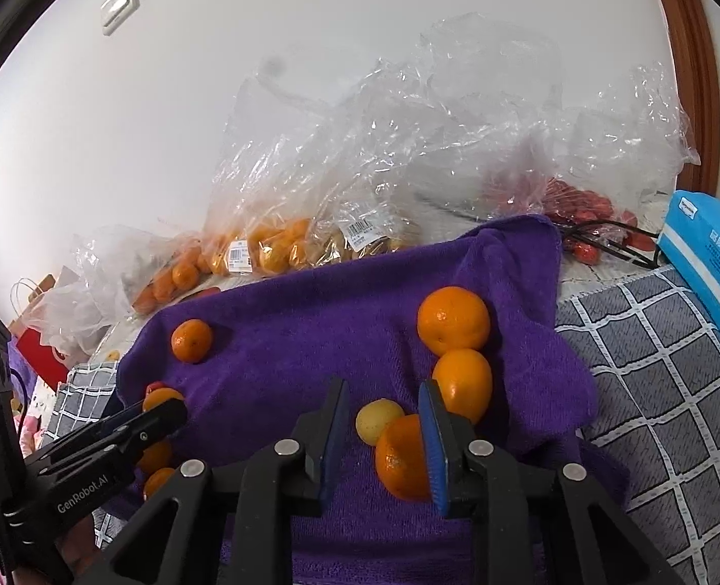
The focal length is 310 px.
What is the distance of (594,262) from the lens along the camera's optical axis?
0.664 ft

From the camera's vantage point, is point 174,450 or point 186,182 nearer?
point 174,450

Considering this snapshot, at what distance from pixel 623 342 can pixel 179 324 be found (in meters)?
0.368

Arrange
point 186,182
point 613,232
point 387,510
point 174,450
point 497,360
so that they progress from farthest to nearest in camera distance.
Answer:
point 186,182, point 613,232, point 174,450, point 497,360, point 387,510

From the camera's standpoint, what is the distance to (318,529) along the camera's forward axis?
12.0 centimetres

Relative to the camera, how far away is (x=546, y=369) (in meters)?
0.117

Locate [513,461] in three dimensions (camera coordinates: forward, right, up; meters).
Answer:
(0.065, 0.039, -0.043)

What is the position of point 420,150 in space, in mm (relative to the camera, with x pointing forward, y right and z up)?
(227, 46, 113)

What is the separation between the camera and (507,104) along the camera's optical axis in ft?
0.545

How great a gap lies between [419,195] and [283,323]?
0.155 m

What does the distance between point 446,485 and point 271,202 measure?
33.3cm

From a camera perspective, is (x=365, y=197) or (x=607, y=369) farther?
(x=365, y=197)

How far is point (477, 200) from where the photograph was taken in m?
0.239

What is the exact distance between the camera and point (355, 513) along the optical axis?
0.123 m

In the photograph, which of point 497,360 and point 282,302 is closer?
point 497,360

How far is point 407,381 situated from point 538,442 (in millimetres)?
87

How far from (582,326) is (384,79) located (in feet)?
0.997

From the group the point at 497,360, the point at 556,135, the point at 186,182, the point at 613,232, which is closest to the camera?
the point at 497,360

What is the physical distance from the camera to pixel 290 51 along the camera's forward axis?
0.941 ft

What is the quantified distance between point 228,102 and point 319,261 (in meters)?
0.259

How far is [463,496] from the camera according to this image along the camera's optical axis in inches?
2.38

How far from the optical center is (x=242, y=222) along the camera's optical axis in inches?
13.85

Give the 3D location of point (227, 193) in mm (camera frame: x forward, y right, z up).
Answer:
(343, -161, 120)
